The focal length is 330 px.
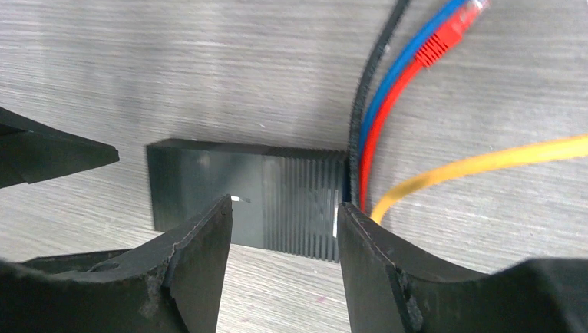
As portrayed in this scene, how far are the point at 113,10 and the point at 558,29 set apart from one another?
10.97 inches

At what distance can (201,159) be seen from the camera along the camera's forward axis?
21.7 cm

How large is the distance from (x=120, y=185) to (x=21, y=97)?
12.3cm

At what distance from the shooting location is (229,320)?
27.8 centimetres

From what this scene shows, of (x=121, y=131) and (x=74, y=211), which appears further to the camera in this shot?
(x=74, y=211)

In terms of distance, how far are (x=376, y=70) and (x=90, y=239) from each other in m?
0.293

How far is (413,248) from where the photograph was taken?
0.298ft

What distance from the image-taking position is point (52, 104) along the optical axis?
281mm

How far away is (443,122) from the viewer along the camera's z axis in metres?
0.193

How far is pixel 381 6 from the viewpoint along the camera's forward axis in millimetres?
189

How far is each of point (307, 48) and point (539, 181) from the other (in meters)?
0.154

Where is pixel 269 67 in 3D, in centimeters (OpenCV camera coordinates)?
(-1.6, -6.5, 21.6)

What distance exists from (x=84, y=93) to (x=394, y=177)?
0.250 meters

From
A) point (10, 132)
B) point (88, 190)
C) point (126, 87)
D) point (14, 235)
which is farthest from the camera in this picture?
point (14, 235)

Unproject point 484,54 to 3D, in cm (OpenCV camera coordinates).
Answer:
(10.2, -6.0, 17.9)

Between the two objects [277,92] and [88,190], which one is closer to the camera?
[277,92]

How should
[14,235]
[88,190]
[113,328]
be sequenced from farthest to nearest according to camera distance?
[14,235] > [88,190] > [113,328]

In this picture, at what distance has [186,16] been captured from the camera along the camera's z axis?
8.85 inches

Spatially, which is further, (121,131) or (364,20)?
(121,131)

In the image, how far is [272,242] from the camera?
216mm

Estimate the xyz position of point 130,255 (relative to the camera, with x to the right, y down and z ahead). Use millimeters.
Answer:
(-42, 23, 84)

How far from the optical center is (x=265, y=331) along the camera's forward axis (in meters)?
0.269

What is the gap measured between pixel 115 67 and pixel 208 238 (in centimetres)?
20.8
